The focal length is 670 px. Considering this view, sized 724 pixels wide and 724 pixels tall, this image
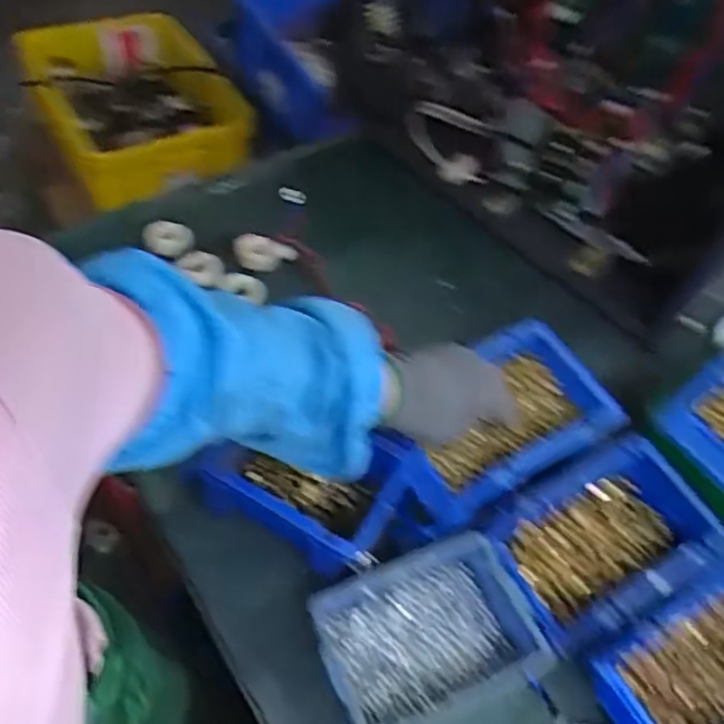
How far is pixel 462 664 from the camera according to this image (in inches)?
20.24

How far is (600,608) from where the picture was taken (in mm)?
493

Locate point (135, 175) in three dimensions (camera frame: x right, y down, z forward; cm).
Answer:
(-54.7, -44.9, 155.8)

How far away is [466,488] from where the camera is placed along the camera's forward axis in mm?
542

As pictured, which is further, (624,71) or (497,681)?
(624,71)

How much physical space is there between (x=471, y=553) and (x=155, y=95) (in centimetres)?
159.2

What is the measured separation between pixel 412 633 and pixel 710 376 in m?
0.326

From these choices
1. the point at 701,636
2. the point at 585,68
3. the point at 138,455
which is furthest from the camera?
the point at 585,68

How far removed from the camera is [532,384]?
0.629 m

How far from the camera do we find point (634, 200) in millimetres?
710

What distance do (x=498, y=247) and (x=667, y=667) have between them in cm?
44.4

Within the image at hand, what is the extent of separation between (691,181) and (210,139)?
1224mm

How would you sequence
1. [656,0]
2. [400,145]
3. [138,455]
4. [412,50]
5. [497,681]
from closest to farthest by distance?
[138,455] < [497,681] < [656,0] < [400,145] < [412,50]

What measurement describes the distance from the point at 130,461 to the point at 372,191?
1.850 feet

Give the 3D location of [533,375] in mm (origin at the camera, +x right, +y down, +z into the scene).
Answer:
(155, 12, 626)

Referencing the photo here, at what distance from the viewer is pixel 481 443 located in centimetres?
57.8

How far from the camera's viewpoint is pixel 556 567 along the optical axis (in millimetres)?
547

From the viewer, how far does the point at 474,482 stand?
0.546m

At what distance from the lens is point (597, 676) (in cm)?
50.0

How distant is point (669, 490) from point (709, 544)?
0.056 m

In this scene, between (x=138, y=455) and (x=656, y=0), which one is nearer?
(x=138, y=455)

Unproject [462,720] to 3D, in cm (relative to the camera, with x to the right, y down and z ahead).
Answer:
(6.9, 25.2, 48.2)
